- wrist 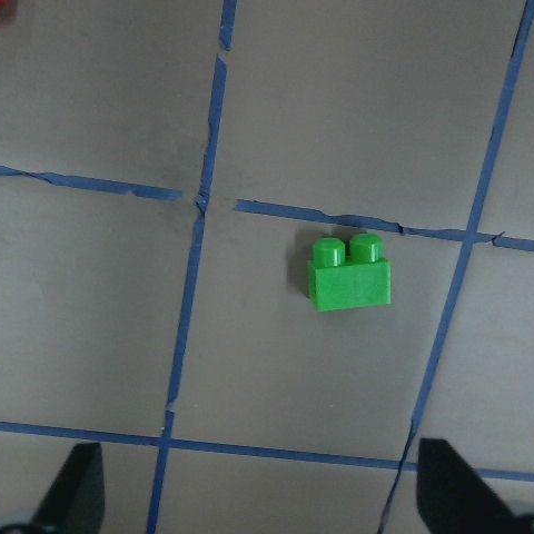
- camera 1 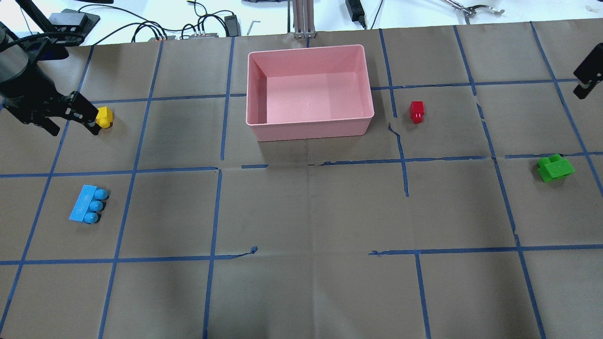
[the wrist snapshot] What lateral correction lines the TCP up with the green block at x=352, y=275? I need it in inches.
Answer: right by 4 inches
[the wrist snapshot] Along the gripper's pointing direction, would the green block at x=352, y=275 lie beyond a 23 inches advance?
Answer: no
